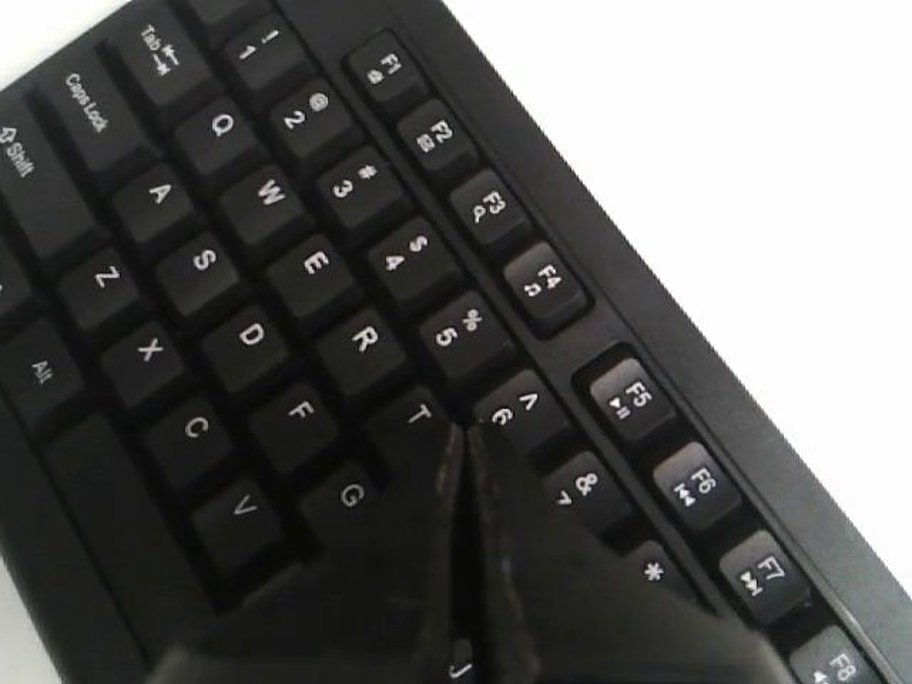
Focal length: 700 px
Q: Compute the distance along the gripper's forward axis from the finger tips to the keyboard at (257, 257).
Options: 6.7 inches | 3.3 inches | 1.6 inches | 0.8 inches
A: 1.6 inches
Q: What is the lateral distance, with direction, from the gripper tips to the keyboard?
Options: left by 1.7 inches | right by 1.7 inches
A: left by 1.7 inches
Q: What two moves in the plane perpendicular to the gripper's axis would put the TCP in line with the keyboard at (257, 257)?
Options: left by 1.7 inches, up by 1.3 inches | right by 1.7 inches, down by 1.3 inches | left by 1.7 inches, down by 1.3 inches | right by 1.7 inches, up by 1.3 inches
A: left by 1.7 inches, up by 1.3 inches
